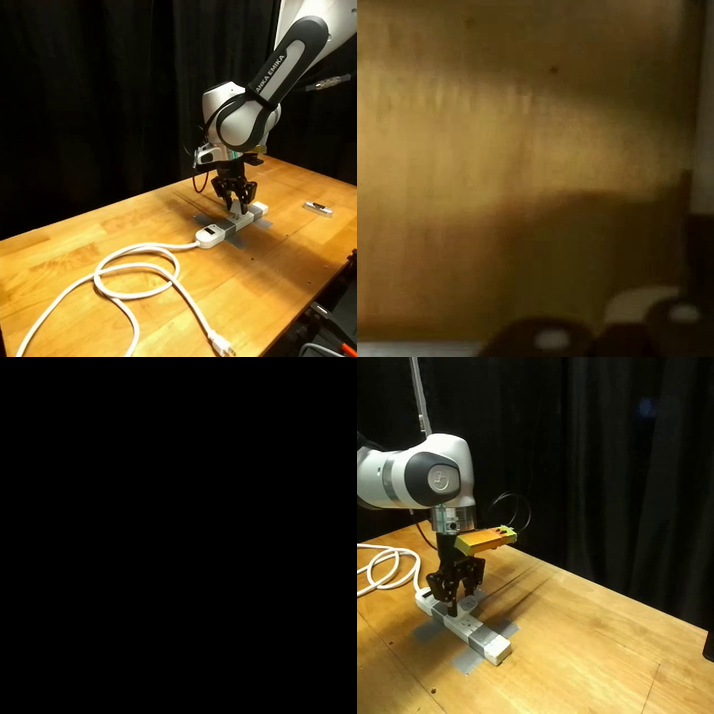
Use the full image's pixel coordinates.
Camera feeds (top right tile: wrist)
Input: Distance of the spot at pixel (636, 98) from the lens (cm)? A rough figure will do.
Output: Approximately 20 centimeters.
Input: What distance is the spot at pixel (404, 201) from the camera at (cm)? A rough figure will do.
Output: Roughly 20 centimeters from the viewpoint.
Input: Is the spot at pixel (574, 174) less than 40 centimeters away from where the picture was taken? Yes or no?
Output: Yes
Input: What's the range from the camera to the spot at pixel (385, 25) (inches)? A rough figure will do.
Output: I'd estimate 7 inches.
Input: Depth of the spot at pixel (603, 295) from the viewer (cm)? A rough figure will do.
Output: It's roughly 20 centimeters from the lens.
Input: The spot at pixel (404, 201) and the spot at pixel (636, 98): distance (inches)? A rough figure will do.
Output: It comes to 2 inches.
